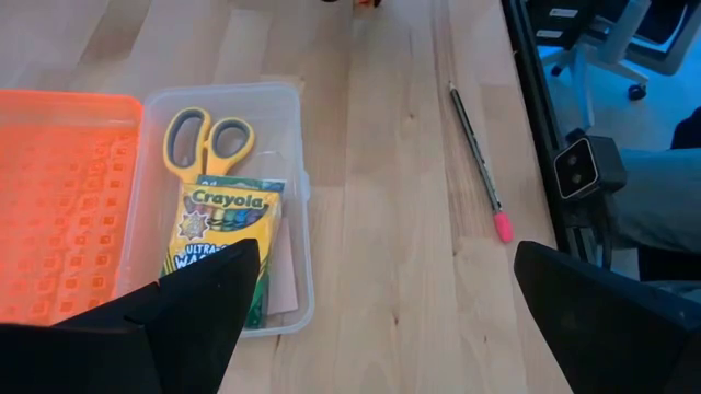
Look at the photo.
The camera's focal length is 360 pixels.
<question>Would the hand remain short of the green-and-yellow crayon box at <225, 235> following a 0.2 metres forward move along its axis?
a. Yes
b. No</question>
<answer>b. No</answer>
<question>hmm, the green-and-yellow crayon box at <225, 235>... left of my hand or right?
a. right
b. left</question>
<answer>b. left</answer>
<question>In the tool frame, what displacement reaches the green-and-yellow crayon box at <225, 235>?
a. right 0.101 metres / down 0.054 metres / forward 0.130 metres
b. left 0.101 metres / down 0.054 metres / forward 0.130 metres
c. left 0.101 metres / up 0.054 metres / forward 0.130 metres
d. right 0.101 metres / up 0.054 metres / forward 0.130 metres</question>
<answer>b. left 0.101 metres / down 0.054 metres / forward 0.130 metres</answer>
